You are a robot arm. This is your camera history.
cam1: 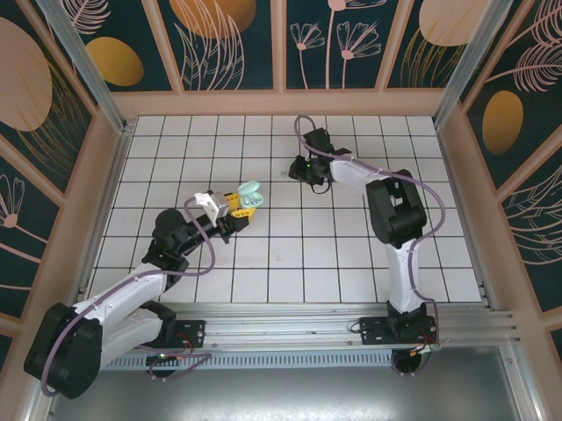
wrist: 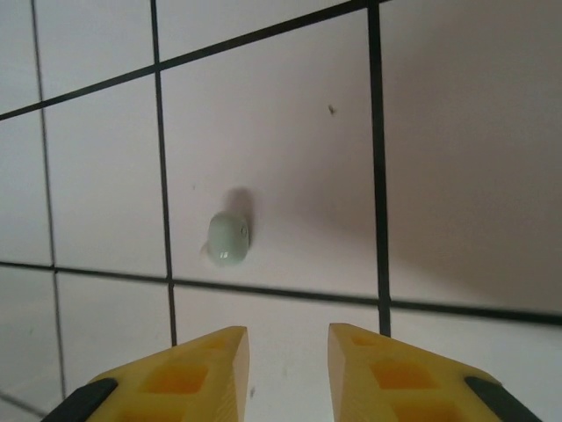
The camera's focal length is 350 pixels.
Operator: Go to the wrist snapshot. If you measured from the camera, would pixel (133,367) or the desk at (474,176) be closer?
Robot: Of the desk at (474,176) and pixel (133,367), the one nearer the lens is pixel (133,367).
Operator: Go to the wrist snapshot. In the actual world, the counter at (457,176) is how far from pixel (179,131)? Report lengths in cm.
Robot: Going straight from the counter at (457,176) to pixel (179,131) covers 11.4cm.
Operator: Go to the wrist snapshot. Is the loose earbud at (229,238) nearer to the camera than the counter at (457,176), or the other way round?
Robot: In the depth comparison of the counter at (457,176) and the loose earbud at (229,238), the closer one is the counter.
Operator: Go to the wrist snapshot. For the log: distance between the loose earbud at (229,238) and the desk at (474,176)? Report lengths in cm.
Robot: The 3D distance between the loose earbud at (229,238) and the desk at (474,176) comes to 8.5cm.
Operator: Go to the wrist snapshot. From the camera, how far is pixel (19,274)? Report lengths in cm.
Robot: The z-distance from the camera to pixel (19,274) is 23.4cm.
